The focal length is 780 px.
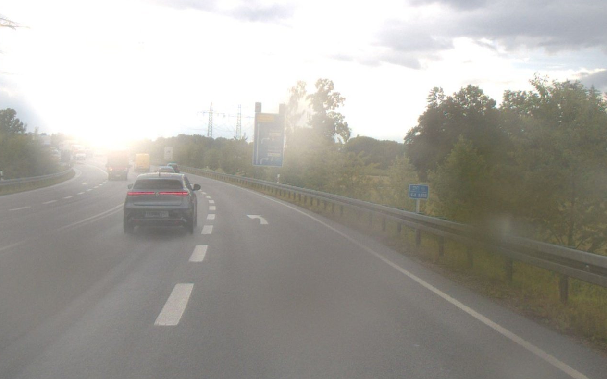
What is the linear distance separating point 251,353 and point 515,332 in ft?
9.04

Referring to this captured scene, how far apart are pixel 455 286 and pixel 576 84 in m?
16.6

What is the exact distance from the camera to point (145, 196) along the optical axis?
18220 mm

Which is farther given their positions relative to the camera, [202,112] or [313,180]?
[202,112]

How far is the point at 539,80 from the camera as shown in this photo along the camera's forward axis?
26562 millimetres

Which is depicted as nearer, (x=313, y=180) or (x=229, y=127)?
(x=313, y=180)

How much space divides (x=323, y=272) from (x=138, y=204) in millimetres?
7279

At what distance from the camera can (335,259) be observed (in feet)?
47.0

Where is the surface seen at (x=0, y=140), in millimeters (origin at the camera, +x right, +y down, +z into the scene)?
(-30847, -4737, 77196)

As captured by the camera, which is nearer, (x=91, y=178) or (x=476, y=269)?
(x=476, y=269)

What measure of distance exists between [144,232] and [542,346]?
1251 cm

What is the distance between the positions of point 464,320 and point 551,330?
947 millimetres

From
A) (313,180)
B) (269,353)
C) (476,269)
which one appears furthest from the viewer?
(313,180)

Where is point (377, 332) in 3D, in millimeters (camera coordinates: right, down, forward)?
(712, 1329, 7657)

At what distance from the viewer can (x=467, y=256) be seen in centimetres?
1532

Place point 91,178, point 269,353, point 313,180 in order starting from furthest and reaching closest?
point 313,180 → point 91,178 → point 269,353

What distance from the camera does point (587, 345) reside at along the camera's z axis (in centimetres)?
724

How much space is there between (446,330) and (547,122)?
18.5 metres

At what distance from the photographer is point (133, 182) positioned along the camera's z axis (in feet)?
59.2

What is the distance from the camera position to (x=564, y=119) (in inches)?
1000

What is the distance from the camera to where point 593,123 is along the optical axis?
82.6 feet

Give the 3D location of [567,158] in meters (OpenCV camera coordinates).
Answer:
(8.77, -0.99, 26.38)

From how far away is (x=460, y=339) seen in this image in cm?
743
